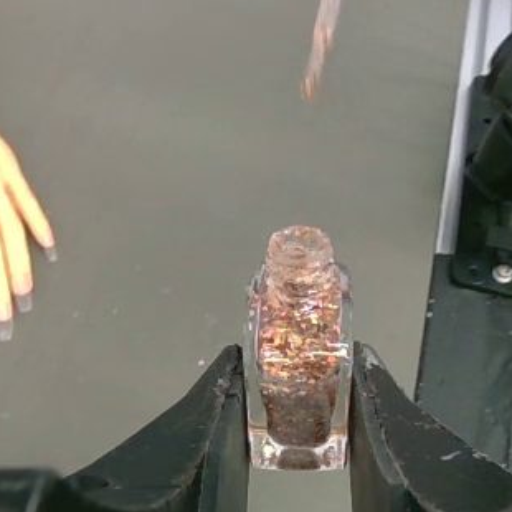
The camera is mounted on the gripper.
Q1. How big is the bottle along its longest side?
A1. ~0.048 m.

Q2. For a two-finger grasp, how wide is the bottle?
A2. ~0.020 m.

